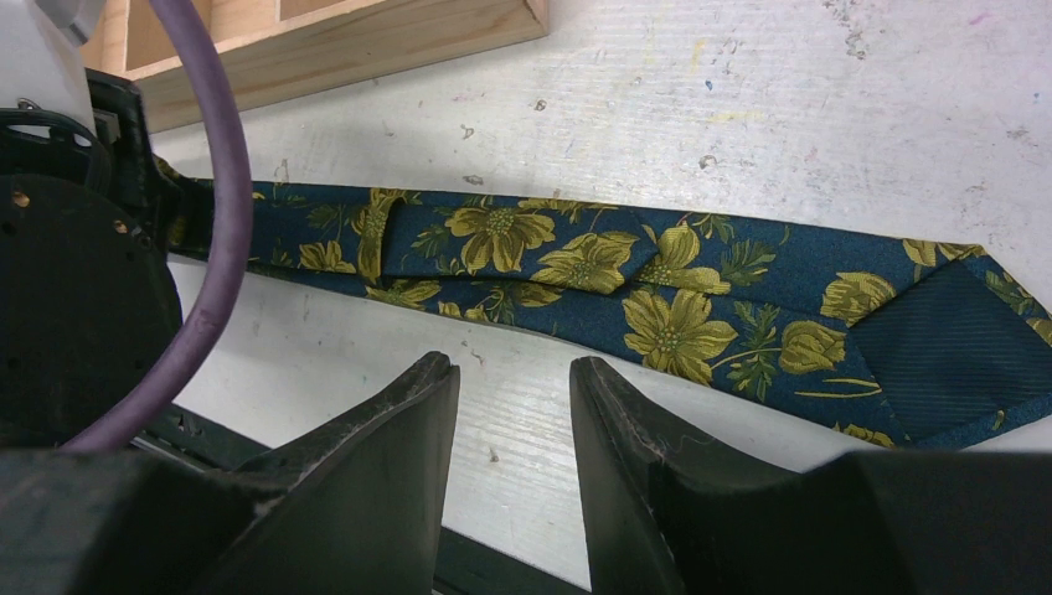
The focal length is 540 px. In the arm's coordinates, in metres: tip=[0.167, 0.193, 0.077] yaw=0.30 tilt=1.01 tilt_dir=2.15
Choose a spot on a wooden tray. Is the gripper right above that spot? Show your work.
Wooden tray: pixel (300, 46)
Where the gripper would land: (591, 356)
Gap right in the image ≈ -0.128 m
Gap up in the image ≈ 0.142 m
Image right, in the arm's axes = (cos(yaw), sin(yaw)) = (cos(0.30), sin(0.30)) = (0.955, 0.296)
Image up, in the arm's axes = (-sin(yaw), cos(yaw)) = (-0.296, 0.955)
Move = gap right × image right + gap up × image up = -0.128 × (0.955, 0.296) + 0.142 × (-0.296, 0.955) = (-0.164, 0.098) m
Target = tip + move = (0.167, 0.193) + (-0.164, 0.098) = (0.003, 0.291) m
Distance to move = √((-0.164)² + 0.098²) = 0.191 m
Lined up (within 0.02 m)? 0.191 ≥ 0.02, so no
